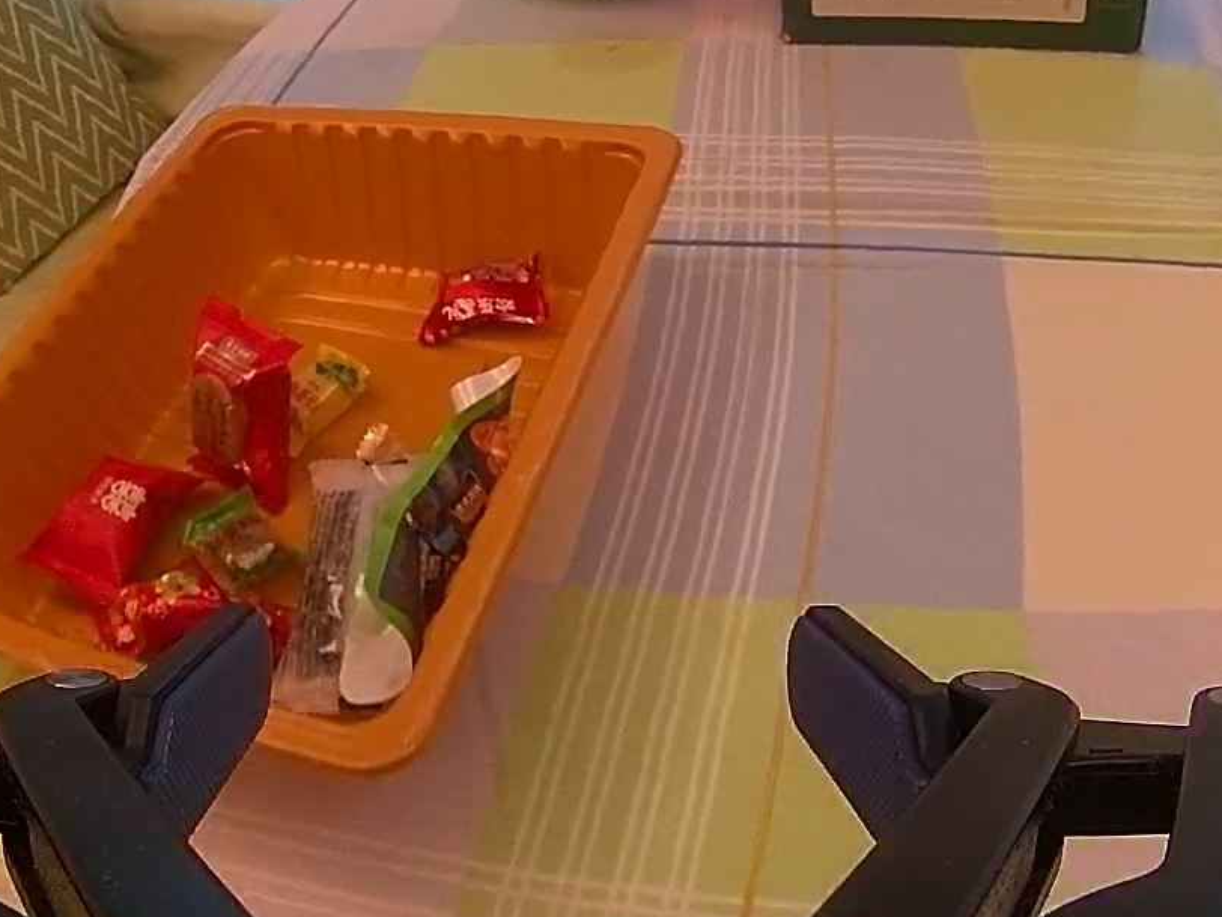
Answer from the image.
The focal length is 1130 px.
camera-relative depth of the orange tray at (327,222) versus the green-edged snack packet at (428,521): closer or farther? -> farther
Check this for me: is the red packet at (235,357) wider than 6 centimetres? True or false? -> False.
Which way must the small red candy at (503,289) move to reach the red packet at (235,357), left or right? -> left
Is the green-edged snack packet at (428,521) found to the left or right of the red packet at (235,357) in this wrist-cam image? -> right
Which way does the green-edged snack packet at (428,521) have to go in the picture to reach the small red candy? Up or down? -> up
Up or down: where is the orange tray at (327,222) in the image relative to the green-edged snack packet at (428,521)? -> up
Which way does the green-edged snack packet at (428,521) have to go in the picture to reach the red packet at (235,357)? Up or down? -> up
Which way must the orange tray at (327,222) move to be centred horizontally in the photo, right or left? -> right
